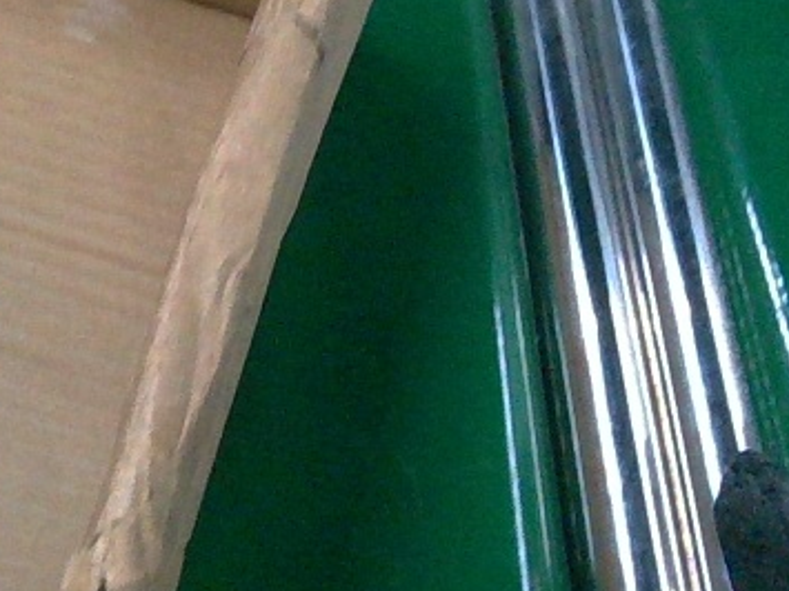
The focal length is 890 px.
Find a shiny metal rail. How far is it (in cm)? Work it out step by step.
Location: (630, 278)
Edges: (553, 362), (730, 331)
Apparent size = √((730 − 553)² + (362 − 331)²) = 180 px
True size ≈ 6.5 cm
Depth = focal length × true size ÷ apparent size = 890 × 6.5 ÷ 180 = 32.1 cm
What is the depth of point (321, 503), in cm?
28.1
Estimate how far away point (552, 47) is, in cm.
36.1
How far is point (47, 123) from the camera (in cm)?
31.0
